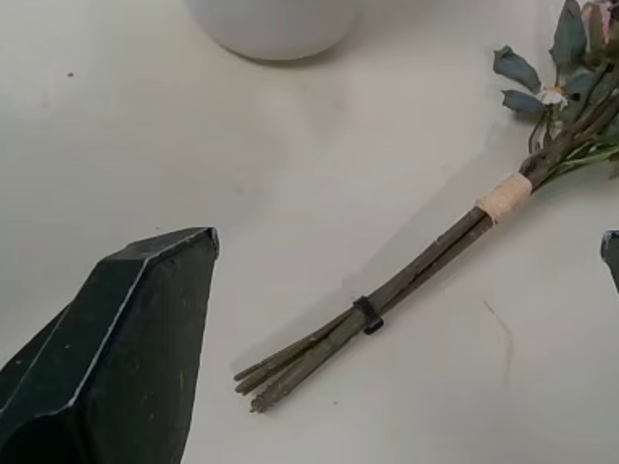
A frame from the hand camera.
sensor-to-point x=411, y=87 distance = 30.7 cm.
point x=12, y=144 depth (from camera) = 26.9 cm.
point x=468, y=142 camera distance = 29.9 cm.
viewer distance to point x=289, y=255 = 26.6 cm.
